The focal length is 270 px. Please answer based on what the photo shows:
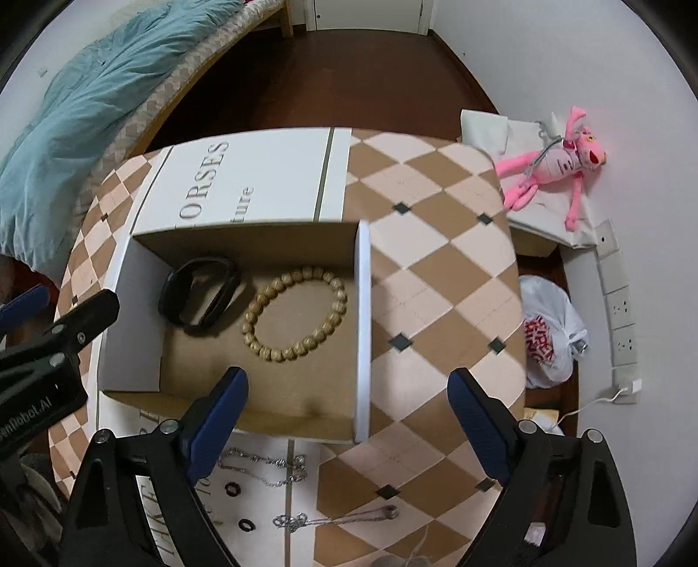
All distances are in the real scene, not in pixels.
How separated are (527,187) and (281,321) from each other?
68.4cm

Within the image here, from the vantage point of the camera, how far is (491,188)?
0.242 metres

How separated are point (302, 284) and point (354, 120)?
970 mm

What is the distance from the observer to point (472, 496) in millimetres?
158

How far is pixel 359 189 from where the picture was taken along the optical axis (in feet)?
0.786

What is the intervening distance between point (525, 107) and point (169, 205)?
109.6 centimetres

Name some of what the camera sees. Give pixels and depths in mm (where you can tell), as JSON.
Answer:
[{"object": "wooden bead bracelet", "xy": [297, 312]}, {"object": "black wristband", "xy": [199, 298], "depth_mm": 207}, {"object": "table", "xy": [436, 227], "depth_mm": 228}, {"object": "white plastic bag", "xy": [548, 334], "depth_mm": 445}, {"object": "pink plush toy", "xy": [554, 164], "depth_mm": 463}, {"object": "open cardboard box", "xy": [362, 332], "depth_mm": 130}]

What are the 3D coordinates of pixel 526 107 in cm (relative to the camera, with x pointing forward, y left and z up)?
(62.2, -64.3, 67.7)

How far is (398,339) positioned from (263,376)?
105mm

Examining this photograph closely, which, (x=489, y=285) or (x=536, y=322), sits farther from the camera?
(x=536, y=322)

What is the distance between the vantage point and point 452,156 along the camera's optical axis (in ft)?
0.838

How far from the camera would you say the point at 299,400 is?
0.185 meters

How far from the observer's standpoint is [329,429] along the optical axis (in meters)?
0.139

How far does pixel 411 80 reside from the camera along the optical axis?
1008mm

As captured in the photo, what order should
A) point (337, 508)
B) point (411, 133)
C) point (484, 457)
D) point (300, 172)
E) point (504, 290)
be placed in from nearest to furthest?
point (484, 457) → point (337, 508) → point (504, 290) → point (300, 172) → point (411, 133)

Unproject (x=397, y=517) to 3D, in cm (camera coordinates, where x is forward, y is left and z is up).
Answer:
(15.6, -3.9, -17.5)

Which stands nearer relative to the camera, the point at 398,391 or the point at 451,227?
the point at 398,391

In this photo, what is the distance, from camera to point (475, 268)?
0.216 m
